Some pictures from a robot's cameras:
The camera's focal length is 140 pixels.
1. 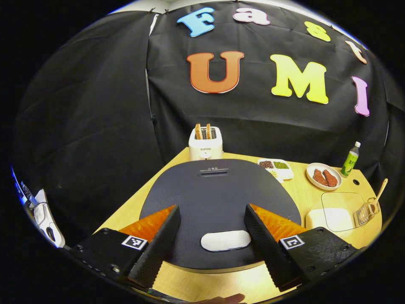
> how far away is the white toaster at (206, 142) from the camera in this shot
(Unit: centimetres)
Close to 46.3cm.
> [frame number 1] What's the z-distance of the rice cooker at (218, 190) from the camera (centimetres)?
Approximately 17.8cm.
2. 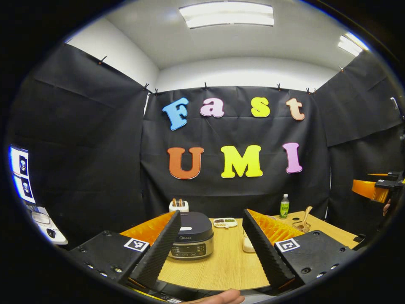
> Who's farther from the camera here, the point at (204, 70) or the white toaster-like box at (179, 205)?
The point at (204, 70).
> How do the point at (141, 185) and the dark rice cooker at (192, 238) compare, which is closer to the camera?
The closer one is the dark rice cooker at (192, 238).
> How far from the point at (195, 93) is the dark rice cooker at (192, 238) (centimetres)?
~137.2cm
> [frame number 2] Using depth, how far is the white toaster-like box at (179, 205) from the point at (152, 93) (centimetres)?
My estimate is 136.0cm.
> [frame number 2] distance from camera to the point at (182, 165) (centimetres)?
Close to 114.9cm.
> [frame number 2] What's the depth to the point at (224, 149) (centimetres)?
Somewhere near 114.8cm.
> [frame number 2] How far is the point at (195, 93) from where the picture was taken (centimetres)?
Maybe 128.7cm.
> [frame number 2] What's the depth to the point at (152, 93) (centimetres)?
Looks like 135.7cm.
